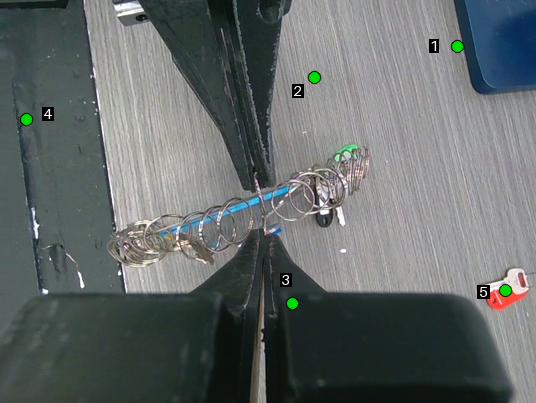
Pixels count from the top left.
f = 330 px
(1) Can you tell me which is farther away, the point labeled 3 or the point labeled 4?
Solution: point labeled 4
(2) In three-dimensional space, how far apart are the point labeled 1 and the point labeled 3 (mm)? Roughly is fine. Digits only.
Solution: 397
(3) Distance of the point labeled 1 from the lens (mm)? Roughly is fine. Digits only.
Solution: 338
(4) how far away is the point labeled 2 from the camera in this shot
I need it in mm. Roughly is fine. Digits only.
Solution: 308
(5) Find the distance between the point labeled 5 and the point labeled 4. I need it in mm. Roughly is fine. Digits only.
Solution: 456
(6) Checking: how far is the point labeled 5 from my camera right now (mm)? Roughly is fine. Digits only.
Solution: 317
